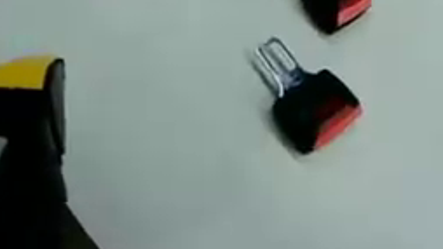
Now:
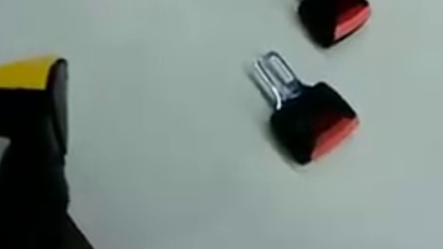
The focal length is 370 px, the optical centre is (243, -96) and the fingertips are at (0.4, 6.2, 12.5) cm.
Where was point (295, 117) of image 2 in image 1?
[298, 106]
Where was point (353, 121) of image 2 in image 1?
[356, 109]
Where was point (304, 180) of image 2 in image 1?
[306, 171]
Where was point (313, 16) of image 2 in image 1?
[315, 2]
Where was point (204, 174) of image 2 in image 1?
[206, 166]
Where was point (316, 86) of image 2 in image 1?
[319, 73]
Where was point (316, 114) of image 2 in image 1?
[319, 101]
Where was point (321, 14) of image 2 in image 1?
[324, 0]
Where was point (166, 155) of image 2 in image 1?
[167, 146]
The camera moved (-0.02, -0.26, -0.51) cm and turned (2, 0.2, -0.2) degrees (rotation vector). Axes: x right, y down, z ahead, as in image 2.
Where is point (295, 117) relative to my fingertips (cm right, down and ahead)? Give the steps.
Match in image 1: (298, 106)
Lens distortion: too large to triangulate
Depth by eye ≈ 21.5 cm
Right of the camera ≈ 3.5 cm
Down from the camera ≈ 14.3 cm
From the fingertips = (right, down, depth) - fingertips = (3.5, 14.3, 21.5) - (0.4, 6.2, 12.5) = (3.1, 8.1, 9.0) cm
Is that point where the fingertips would close? no
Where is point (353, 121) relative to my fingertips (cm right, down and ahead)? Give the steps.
Match in image 1: (356, 109)
Lens distortion: too large to triangulate
Depth by eye ≈ 21.5 cm
Right of the camera ≈ 7.6 cm
Down from the camera ≈ 15.0 cm
From the fingertips = (right, down, depth) - fingertips = (7.6, 15.0, 21.5) - (0.4, 6.2, 12.5) = (7.2, 8.8, 9.0) cm
Is that point where the fingertips would close? no
